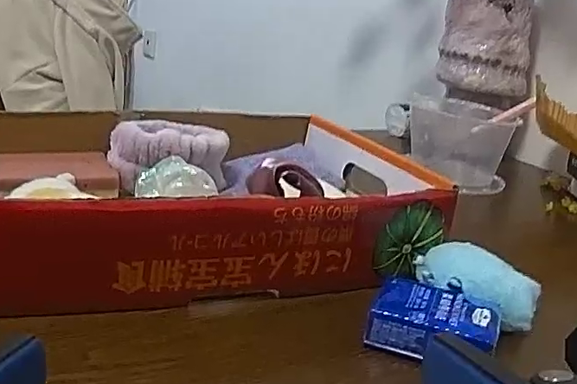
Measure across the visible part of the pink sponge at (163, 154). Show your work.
Physical size ≈ 9.7 cm
Edge pixels: (107, 158), (226, 151)
Apparent size = √((226 - 107)² + (158 - 151)²) = 119 px
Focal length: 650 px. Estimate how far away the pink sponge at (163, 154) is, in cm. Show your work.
Distance = focal length × physical size / apparent size = 650 × 9.7 / 119 = 53.0 cm
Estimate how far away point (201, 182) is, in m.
0.446
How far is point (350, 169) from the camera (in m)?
0.561
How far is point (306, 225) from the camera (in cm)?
39.2
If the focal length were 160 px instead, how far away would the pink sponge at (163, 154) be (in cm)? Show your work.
Distance = focal length × physical size / apparent size = 160 × 9.7 / 119 = 13.0 cm
